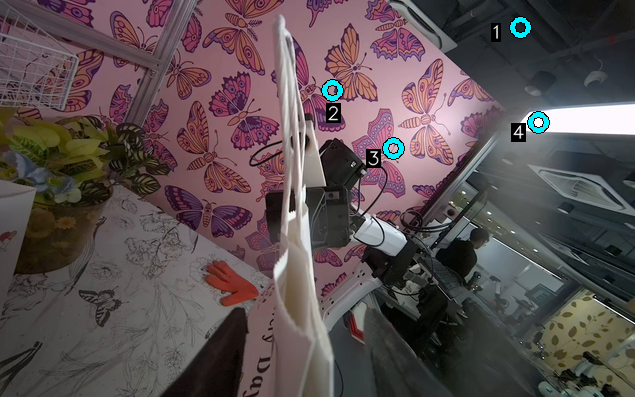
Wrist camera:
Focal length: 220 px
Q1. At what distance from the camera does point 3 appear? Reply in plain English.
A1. The camera is 74.7 cm from point 3.

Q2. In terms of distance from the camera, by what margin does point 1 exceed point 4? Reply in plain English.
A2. By about 130.5 cm.

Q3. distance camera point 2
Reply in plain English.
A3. Its depth is about 70.4 cm.

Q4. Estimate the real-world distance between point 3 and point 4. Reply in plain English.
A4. The distance is about 35.8 cm.

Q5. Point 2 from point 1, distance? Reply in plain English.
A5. ~233.1 cm

